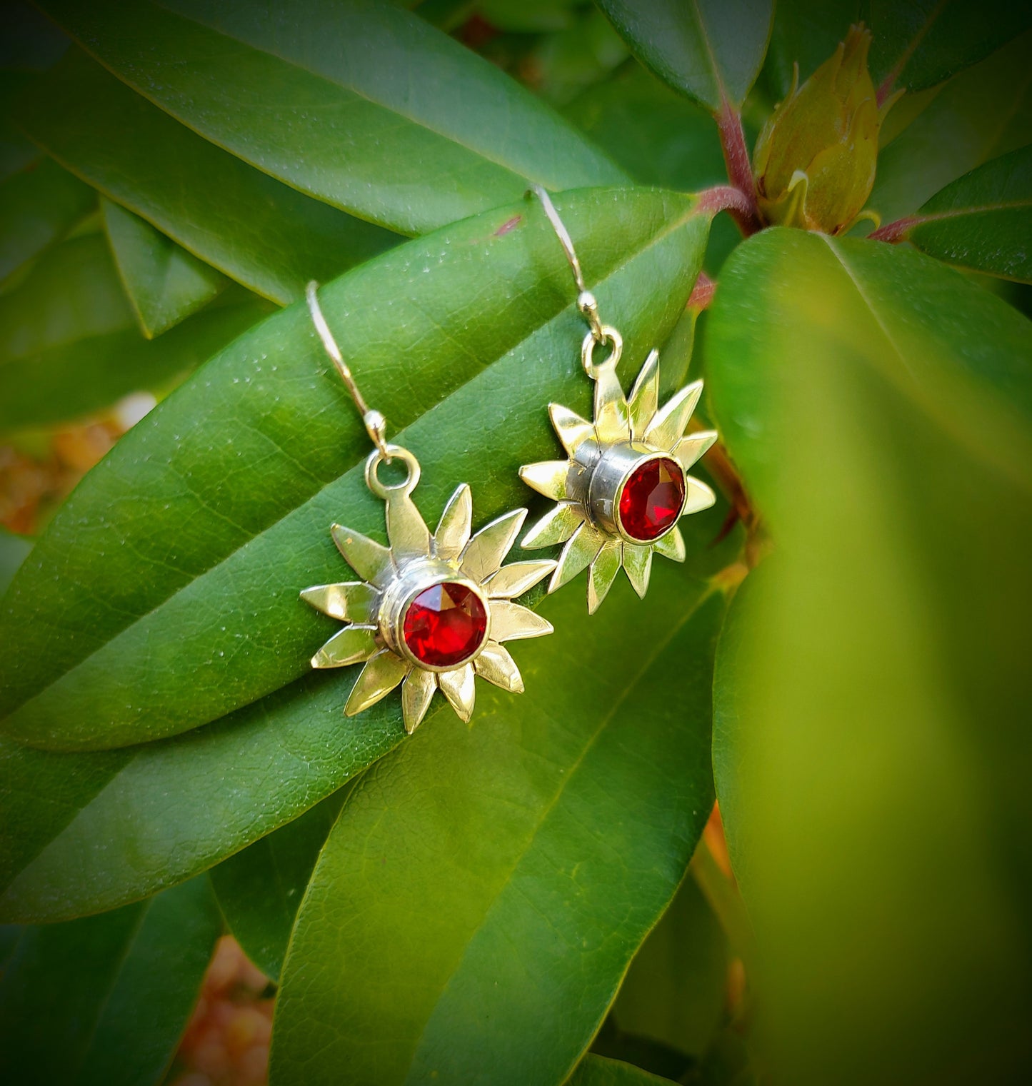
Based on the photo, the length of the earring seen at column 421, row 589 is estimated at 4.1cm.
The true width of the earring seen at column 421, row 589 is 2.1cm.
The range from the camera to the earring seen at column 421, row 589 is 10.4cm.
